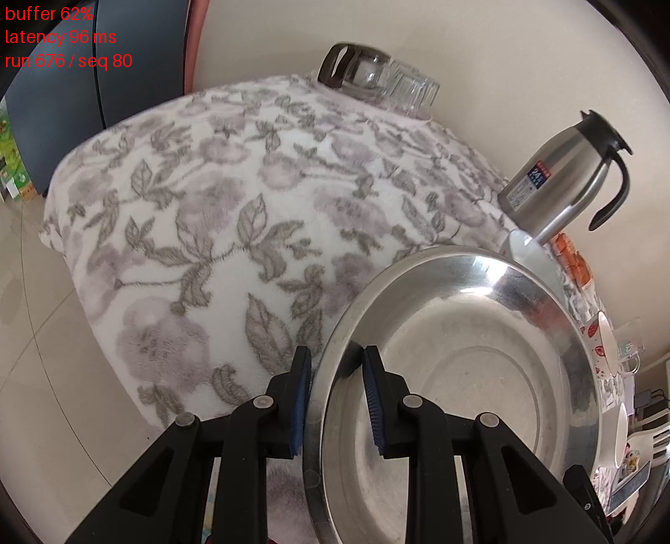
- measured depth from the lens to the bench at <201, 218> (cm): 18.7
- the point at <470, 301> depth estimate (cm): 16.1
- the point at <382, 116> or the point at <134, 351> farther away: point at <382, 116>
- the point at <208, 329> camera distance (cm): 15.1
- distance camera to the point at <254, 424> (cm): 6.5
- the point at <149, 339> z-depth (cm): 13.4
